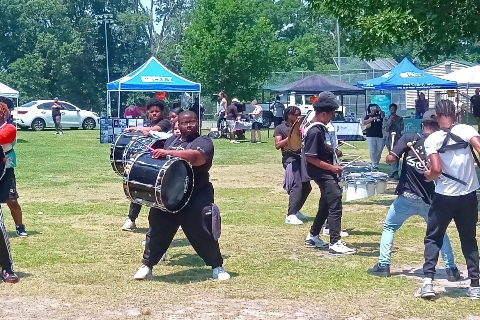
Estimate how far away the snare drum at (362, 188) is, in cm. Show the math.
Opposite edges: (346, 190), (375, 190)
Physical size ≈ 32.7 cm
Size in pixels = 375 - 346 = 29 px
Focal length ≈ 720 px
Depth = focal length × physical size / size in pixels = 720 × 32.7 / 29 = 811.9 cm
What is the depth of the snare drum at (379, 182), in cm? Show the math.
Opposite edges: (364, 175), (387, 175)
Physical size ≈ 26.6 cm
Size in pixels = 387 - 364 = 23 px
Depth = focal length × physical size / size in pixels = 720 × 26.6 / 23 = 832.7 cm
